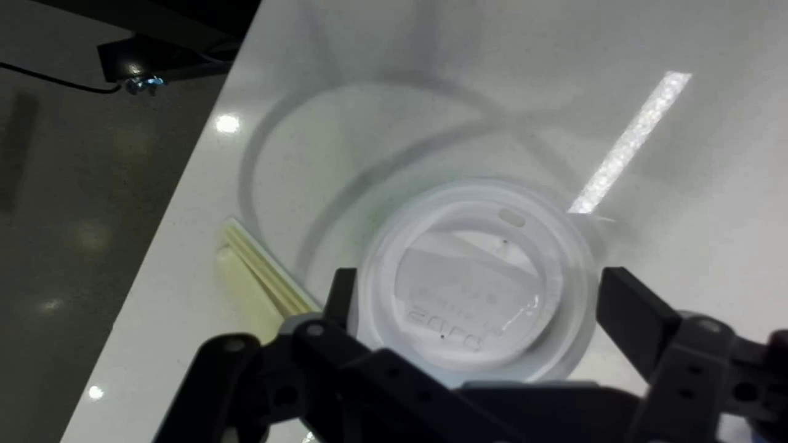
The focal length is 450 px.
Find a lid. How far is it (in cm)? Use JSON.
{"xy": [463, 275], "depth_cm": 18.8}
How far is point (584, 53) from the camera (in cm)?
16.5
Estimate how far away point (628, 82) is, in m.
0.17
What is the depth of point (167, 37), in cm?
71.6
